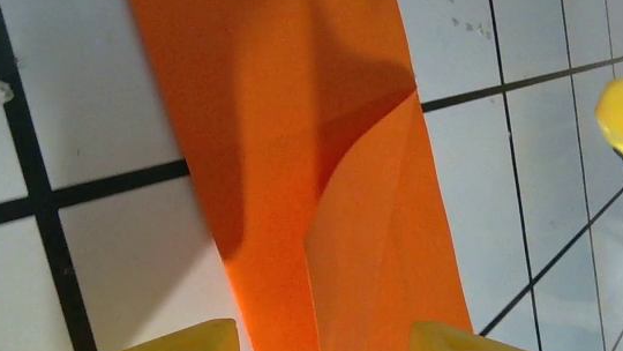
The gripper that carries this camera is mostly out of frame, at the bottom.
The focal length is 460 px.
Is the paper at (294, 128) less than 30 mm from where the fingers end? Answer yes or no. no
